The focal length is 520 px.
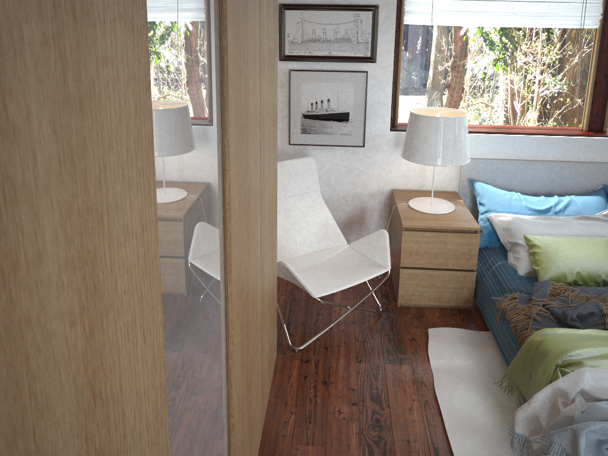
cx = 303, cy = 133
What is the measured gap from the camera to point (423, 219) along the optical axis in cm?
296

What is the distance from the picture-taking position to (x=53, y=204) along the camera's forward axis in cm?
42

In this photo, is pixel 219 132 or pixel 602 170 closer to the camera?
pixel 219 132

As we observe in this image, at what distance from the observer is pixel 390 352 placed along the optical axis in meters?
2.60

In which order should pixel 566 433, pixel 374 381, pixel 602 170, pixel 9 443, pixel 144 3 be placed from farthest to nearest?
pixel 602 170 > pixel 374 381 > pixel 566 433 > pixel 144 3 > pixel 9 443

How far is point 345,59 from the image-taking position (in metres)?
3.29

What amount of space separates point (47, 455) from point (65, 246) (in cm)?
17

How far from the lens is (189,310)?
882 millimetres

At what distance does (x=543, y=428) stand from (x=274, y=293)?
3.51 ft

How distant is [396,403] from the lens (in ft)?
7.41

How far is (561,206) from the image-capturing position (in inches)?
124

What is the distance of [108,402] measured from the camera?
54 cm

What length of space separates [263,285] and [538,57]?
255 centimetres

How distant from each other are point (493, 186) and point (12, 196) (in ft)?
10.7

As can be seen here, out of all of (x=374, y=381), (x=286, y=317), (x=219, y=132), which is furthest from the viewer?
(x=286, y=317)

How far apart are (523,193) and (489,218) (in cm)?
38

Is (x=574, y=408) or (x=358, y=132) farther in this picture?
(x=358, y=132)

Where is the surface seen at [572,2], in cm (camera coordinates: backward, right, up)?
(-326, 169, 83)

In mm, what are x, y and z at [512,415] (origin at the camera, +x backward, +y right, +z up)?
(-2184, 877, -1186)

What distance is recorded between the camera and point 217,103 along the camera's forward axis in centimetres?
105

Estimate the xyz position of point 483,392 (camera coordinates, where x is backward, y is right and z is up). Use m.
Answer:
(-2.30, 0.80, -1.15)

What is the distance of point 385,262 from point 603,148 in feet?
5.57

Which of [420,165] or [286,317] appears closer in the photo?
[286,317]
